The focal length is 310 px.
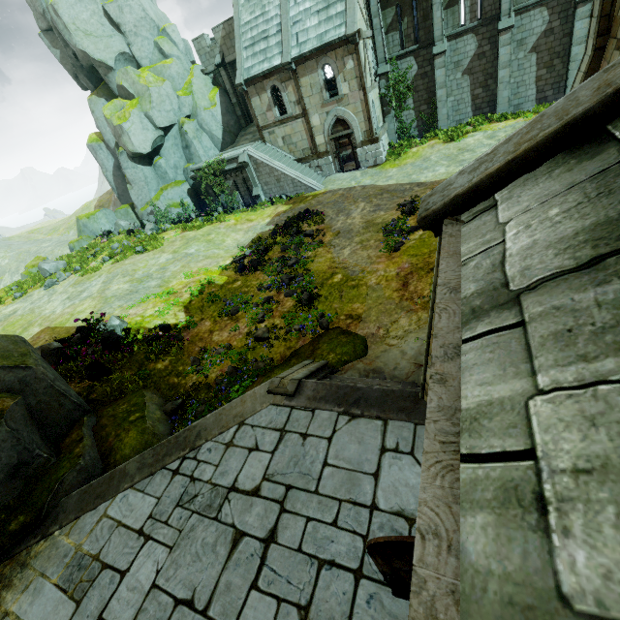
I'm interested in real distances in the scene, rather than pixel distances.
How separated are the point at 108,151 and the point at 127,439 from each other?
31.2m

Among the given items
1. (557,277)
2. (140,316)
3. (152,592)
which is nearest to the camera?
(557,277)

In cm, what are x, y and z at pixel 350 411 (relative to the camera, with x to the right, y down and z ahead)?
(80, 202, 620)

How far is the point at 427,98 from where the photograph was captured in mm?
22438

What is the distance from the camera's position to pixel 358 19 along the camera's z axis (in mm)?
18812

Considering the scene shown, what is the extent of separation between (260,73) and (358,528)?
2530cm

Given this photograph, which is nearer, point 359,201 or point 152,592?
point 152,592

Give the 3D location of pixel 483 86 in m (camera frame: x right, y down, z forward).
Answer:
(11.77, -15.12, 20.98)

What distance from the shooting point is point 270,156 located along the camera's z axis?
23219mm

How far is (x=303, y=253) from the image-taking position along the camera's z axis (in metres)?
15.1

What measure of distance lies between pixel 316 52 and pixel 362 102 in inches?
157

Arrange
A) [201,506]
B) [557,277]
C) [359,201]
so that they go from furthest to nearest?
[359,201] > [201,506] > [557,277]

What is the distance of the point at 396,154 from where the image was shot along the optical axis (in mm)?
21766

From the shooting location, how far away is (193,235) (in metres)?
20.5

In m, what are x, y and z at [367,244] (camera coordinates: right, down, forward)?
(2.55, -2.90, 13.73)

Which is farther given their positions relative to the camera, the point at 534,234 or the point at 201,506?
the point at 201,506

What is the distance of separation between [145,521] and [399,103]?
27865 millimetres

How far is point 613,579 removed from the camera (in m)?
0.82

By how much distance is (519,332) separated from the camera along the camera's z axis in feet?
5.24

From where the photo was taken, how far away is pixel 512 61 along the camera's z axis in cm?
1981

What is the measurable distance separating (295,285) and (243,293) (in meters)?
2.70

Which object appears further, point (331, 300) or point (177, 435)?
point (331, 300)

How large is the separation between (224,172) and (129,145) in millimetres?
7470
